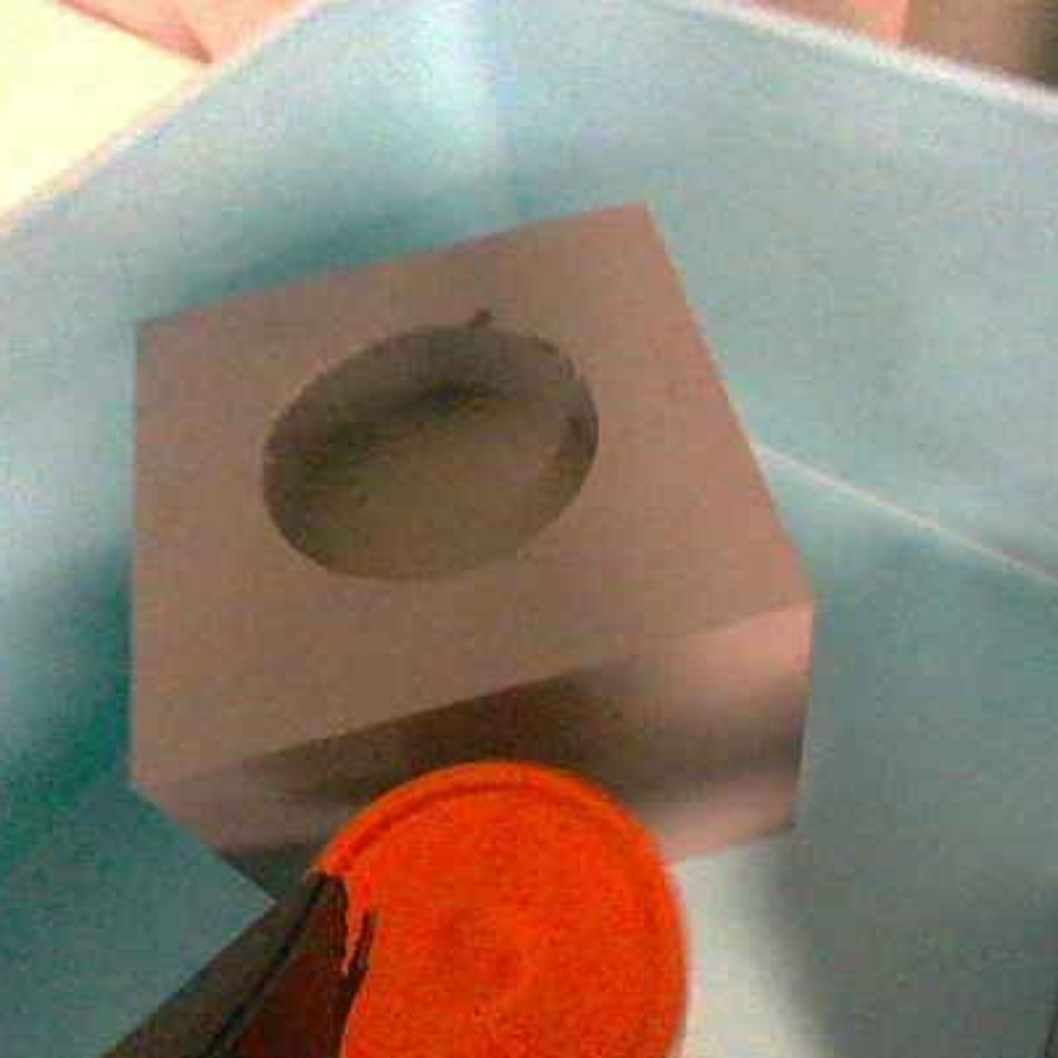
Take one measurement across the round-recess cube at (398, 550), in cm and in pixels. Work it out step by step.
Physical size ≈ 9.2 cm
Opposite edges: (136, 570), (778, 523)
Size in the image = √((778 − 136)² + (570 − 523)²) = 644 px
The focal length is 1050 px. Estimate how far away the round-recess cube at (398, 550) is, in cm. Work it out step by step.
Depth = focal length × physical size ÷ size in the image = 1050 × 9.2 ÷ 644 = 15.0 cm
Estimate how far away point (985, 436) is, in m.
0.221
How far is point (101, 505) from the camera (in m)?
0.197
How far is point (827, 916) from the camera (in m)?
0.204
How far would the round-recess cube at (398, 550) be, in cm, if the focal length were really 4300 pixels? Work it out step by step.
Depth = focal length × physical size ÷ size in the image = 4300 × 9.2 ÷ 644 = 61.4 cm
